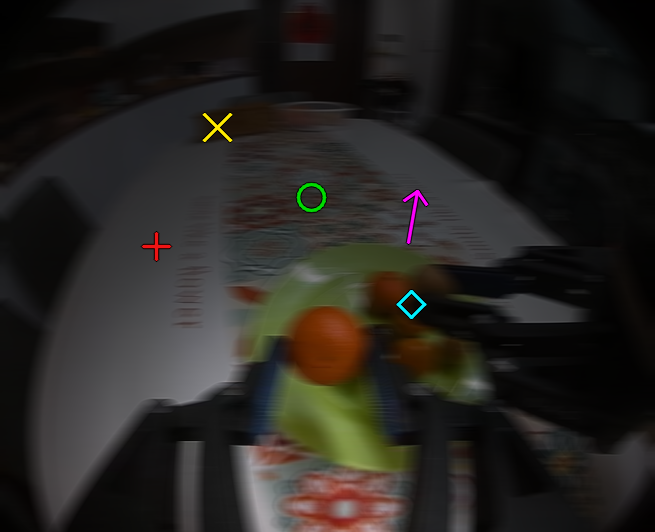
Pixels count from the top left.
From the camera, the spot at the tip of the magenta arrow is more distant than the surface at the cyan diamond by 11.7 inches.
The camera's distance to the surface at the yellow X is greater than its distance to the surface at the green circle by 10.1 inches.
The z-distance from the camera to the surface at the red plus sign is 11.8 inches.
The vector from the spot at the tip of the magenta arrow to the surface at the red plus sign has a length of 17.5 inches.
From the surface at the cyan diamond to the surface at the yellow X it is 32.1 inches.
